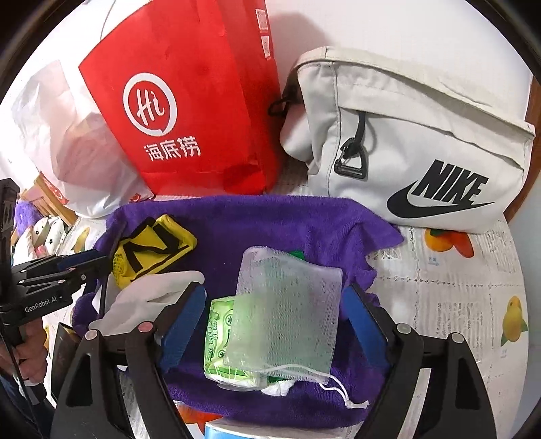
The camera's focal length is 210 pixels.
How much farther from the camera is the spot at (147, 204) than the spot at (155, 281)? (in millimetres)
100
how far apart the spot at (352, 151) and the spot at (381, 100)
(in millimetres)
57
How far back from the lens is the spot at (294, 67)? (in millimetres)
158
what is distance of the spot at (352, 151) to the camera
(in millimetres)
173
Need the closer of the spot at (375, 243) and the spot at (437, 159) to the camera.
spot at (437, 159)
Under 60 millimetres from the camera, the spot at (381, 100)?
Nope.
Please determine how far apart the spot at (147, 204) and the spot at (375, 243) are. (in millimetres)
285
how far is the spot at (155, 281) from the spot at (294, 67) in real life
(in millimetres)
234
